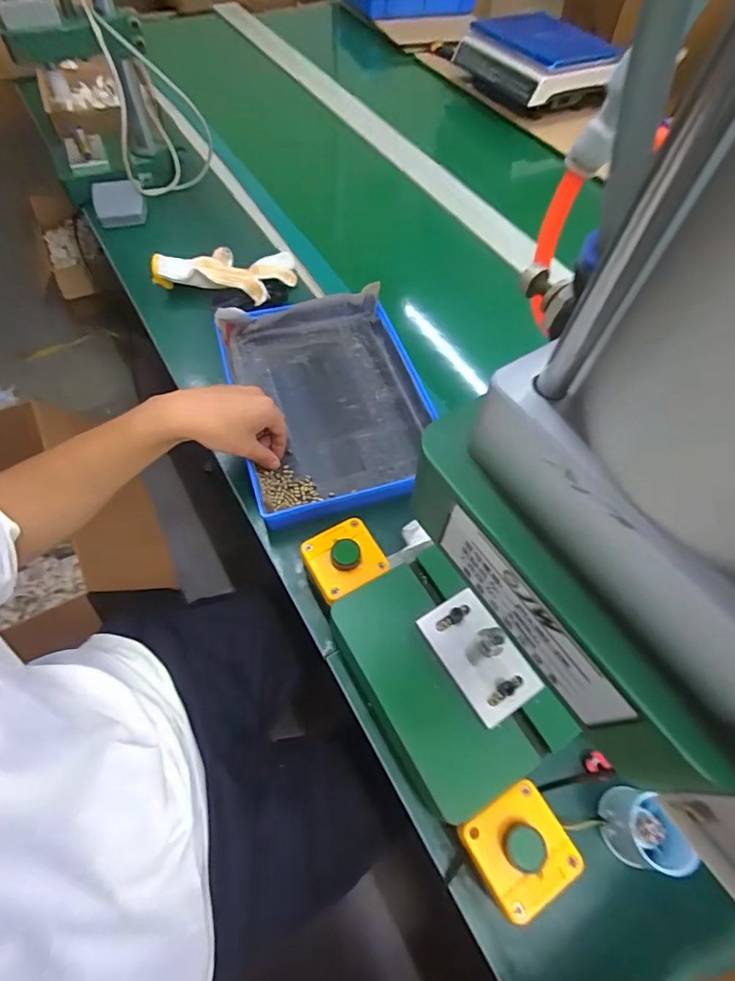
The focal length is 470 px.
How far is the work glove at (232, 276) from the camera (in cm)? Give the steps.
Edges: (150, 268), (298, 281)
True span ≈ 23.1 cm
Span in pixels = √((298 − 150)² + (281 − 268)²) = 149 px
Distance = focal length × true span / span in pixels = 470 × 23.1 / 149 = 72.9 cm
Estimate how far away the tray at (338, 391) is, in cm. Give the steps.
Edges: (309, 301), (357, 508)
True span ≈ 27.4 cm
Span in pixels = √((357 − 309)² + (508 − 301)²) = 212 px
Distance = focal length × true span / span in pixels = 470 × 27.4 / 212 = 60.7 cm
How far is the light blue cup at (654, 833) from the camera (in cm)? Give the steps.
Edges: (615, 786), (678, 878)
True span ≈ 9.1 cm
Span in pixels = √((678 − 615)² + (878 − 786)²) = 112 px
Distance = focal length × true span / span in pixels = 470 × 9.1 / 112 = 38.2 cm
